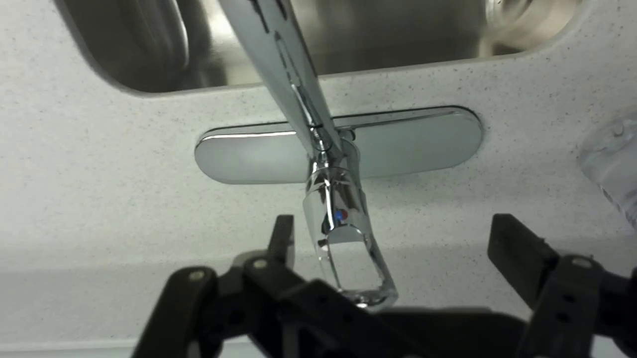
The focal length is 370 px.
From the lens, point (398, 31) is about 39.8 centimeters away.
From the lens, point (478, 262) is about 38.6 centimeters away.
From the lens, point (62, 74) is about 29.9 centimeters away.
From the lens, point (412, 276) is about 38.1 centimeters away.
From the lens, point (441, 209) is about 38.0 centimeters away.
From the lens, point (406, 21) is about 39.4 centimeters away.
